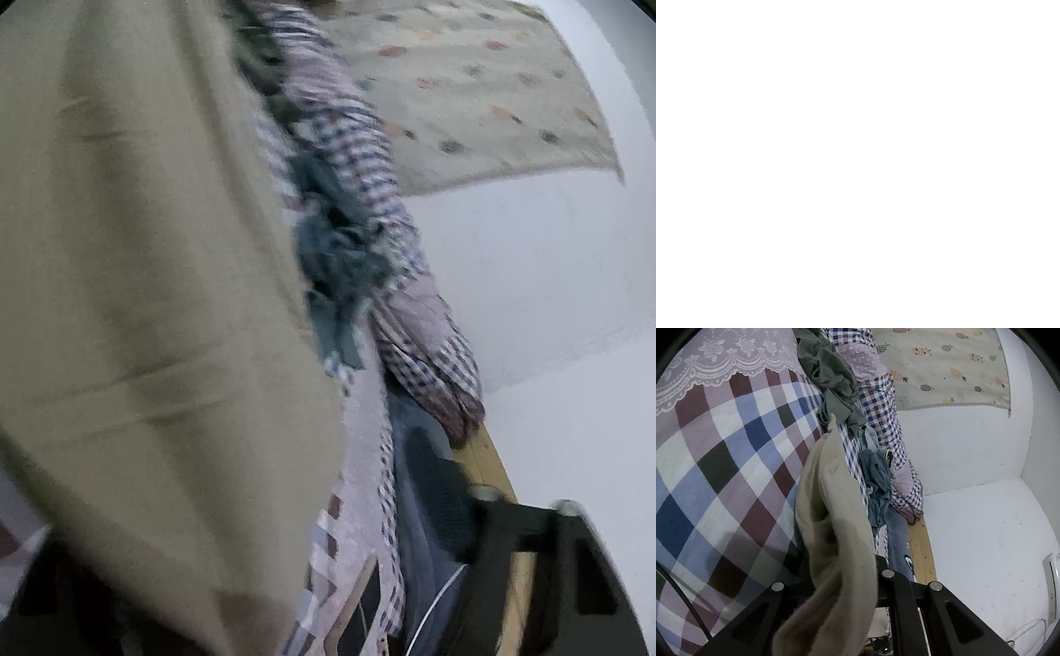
How far away does the point at (888, 423) sit from the point where this was shot?
Options: 31.3 inches | 47.3 inches | 13.7 inches | 20.7 inches
Answer:
31.3 inches
Who's closer to the camera, the point at (756, 574) or the point at (950, 496)?
Options: the point at (756, 574) | the point at (950, 496)
Answer:
the point at (756, 574)
For this image, determine the depth of the point at (761, 440).
Options: 4.0 inches | 7.6 inches
Answer:
4.0 inches
Estimate depth: the point at (801, 433).
Options: 12.4 inches | 24.8 inches | 6.2 inches
Answer:
6.2 inches
Am I right that the point at (796, 597) is closer to the camera than the point at (966, 467), or not?
Options: Yes | No
Answer:
Yes
